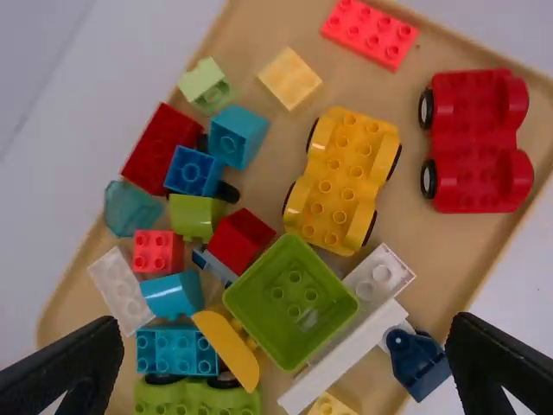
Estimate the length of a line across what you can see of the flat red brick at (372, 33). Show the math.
True span ≈ 6.3 cm
Opposite edges: (331, 14), (408, 51)
Span in pixels = √((408 - 331)² + (51 - 14)²) = 85 px
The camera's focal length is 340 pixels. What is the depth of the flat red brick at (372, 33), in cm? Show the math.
Distance from the camera = focal length × true span / span in pixels = 340 × 6.3 / 85 = 25.2 cm
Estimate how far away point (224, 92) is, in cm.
26.1
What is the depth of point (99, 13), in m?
0.30
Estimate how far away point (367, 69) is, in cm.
25.4
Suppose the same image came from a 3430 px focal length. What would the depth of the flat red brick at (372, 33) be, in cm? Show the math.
Distance from the camera = focal length × true span / span in pixels = 3430 × 6.3 / 85 = 254.2 cm
